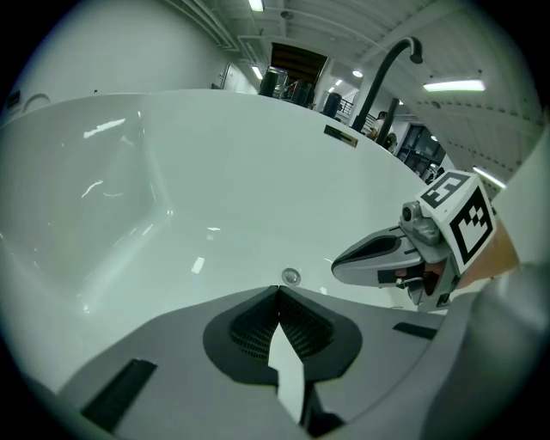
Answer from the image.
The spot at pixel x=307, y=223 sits 45 cm from the camera.
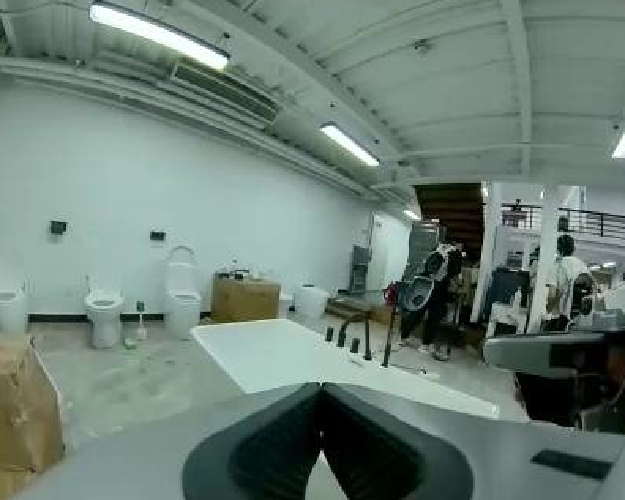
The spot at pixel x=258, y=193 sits 371 cm from the camera.
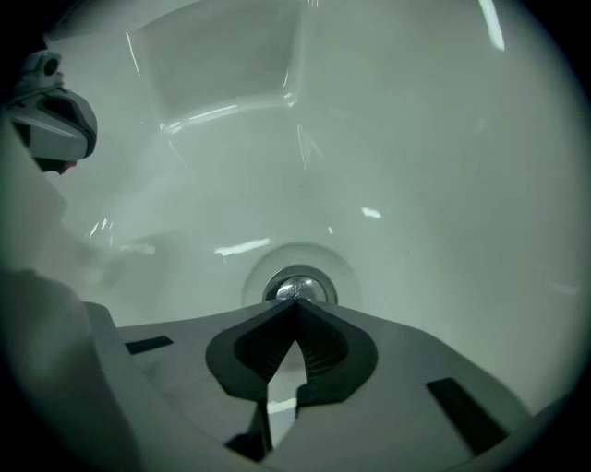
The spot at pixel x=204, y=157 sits 33 cm from the camera.
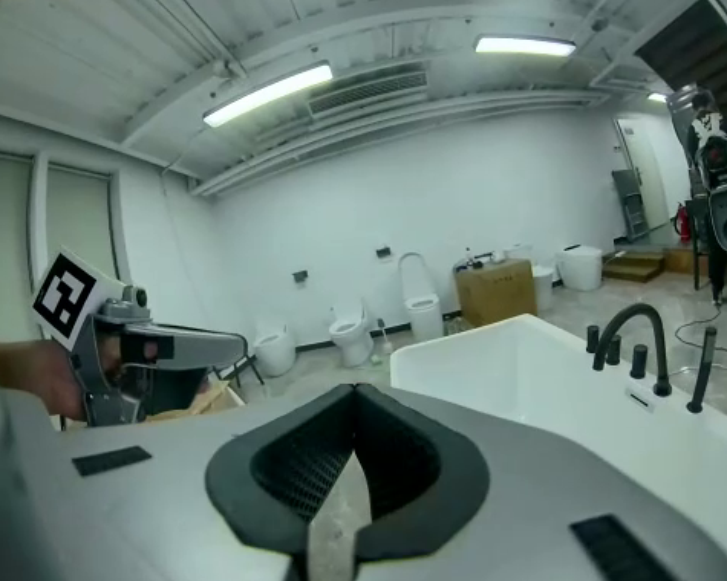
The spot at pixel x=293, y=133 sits 239 cm from the camera.
